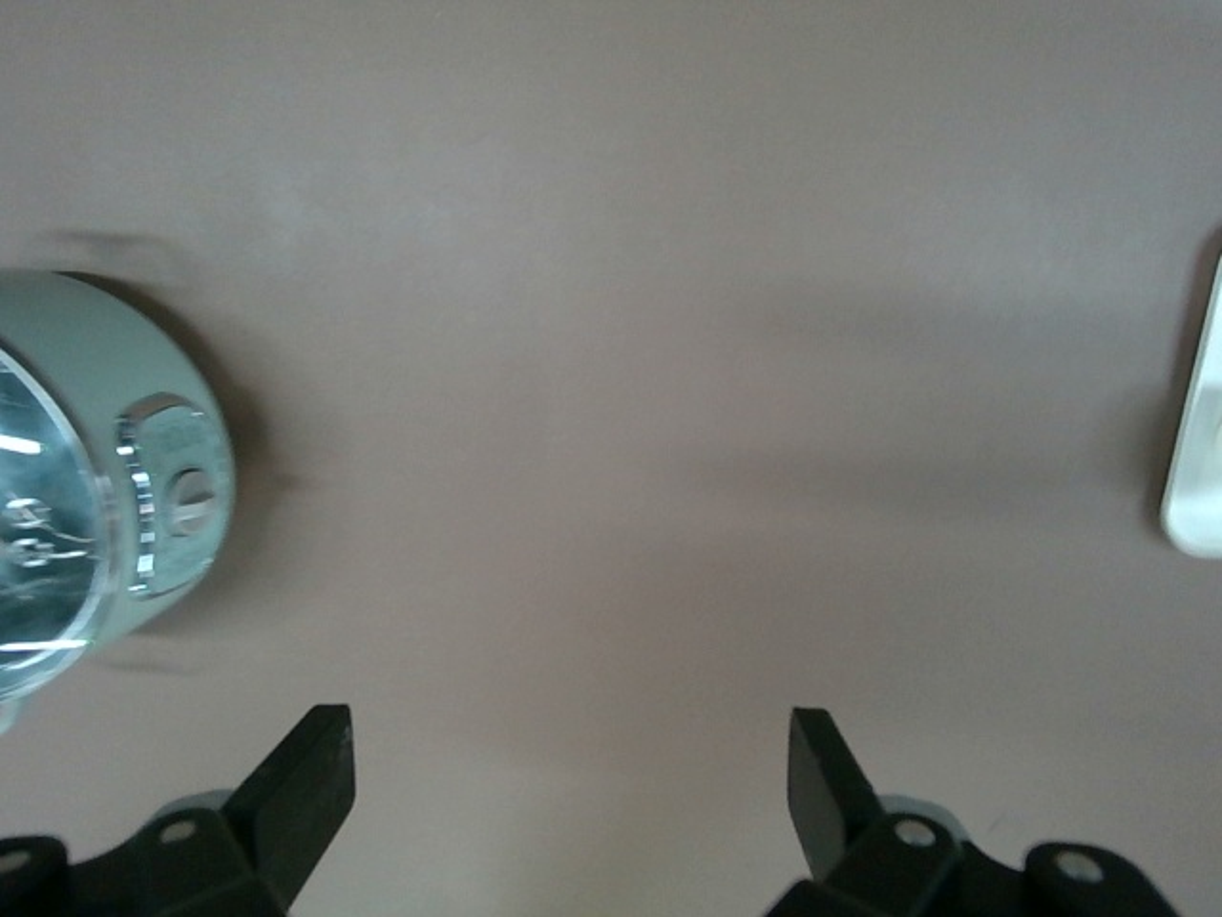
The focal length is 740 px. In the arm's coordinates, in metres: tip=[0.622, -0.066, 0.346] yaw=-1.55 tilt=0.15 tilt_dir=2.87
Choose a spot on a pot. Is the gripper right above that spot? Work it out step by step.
Pot: at (94, 478)
Going straight down, the gripper lands at: (623, 441)
Offset right in the image ~ -0.272 m
Offset up in the image ~ 0.010 m, ignoring height (the point only appears below the landing spot because of the viewpoint)
Image right, in the arm's axes = (cos(yaw), sin(yaw)) = (cos(-1.55), sin(-1.55)) = (0.021, -1.000)
Image up, in the arm's axes = (-sin(yaw), cos(yaw)) = (1.000, 0.021)
Move = offset right * image right + offset up * image up = -0.272 * (0.021, -1.000) + 0.010 * (1.000, 0.021) = (0.004, 0.272) m
Target = tip + move = (0.622, -0.066) + (0.004, 0.272) = (0.626, 0.206) m
Length of the move = sqrt(0.004**2 + 0.272**2) = 0.272 m
Lined up (within 0.02 m)? 0.272 >= 0.02, so no
